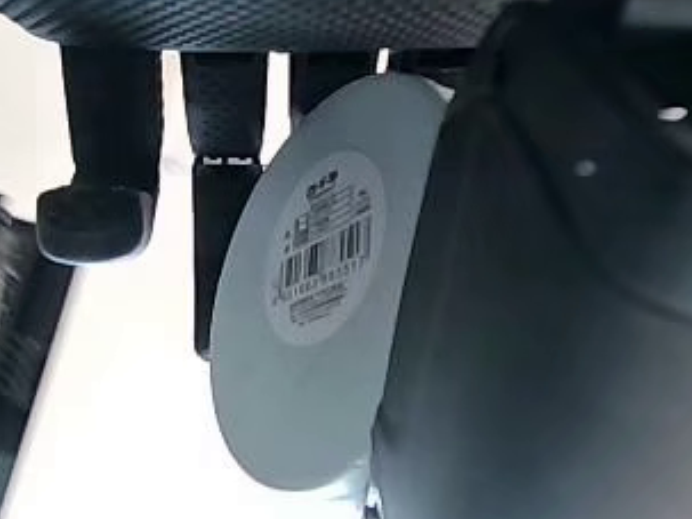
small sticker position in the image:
(330, 266)
